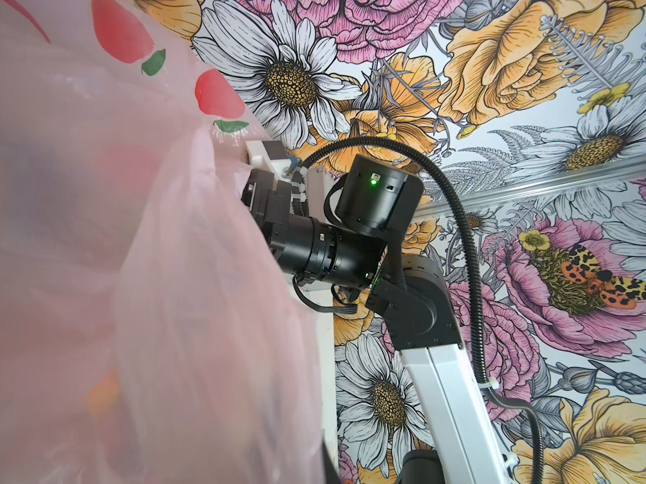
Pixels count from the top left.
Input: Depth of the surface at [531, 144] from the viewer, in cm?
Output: About 70.7 cm.
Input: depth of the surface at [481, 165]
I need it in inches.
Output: The depth is 30.2 in.
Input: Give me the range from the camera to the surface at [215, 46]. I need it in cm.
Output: Roughly 43.0 cm from the viewpoint.
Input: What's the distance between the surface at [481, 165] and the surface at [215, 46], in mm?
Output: roughly 689 mm
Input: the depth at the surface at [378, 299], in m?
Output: It's roughly 0.262 m from the lens.
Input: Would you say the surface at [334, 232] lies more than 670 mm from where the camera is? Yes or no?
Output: no
